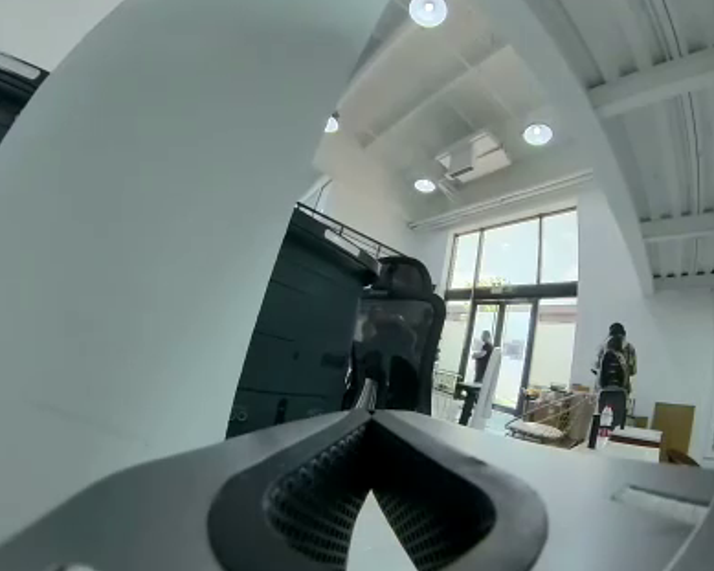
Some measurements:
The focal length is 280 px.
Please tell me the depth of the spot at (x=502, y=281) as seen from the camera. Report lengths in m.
Maybe 5.942 metres.
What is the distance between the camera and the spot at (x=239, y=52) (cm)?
Estimated at 16.2 centimetres.
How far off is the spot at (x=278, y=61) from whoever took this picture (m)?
It's roughly 0.180 metres from the lens.
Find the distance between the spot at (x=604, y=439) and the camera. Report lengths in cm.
Maybe 108.8 centimetres.
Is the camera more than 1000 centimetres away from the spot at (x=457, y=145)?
No.
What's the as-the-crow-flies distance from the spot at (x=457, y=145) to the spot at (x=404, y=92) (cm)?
Around 165.8 centimetres.
